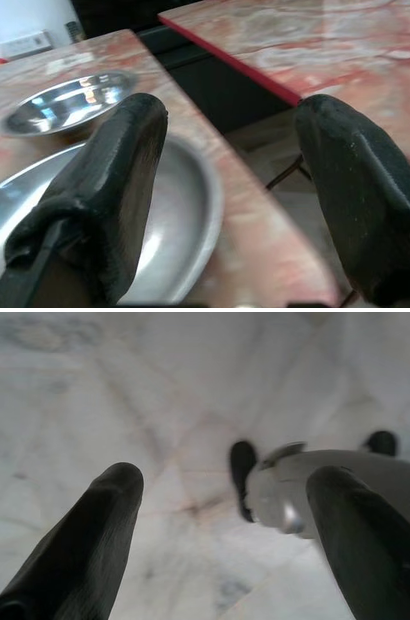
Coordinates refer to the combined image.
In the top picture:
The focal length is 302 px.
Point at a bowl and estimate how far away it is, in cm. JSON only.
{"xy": [68, 104], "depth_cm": 35.2}
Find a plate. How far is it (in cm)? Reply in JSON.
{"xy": [172, 202], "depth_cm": 21.9}
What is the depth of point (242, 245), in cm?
18.2
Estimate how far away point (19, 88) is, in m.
0.557
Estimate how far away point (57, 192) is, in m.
0.059
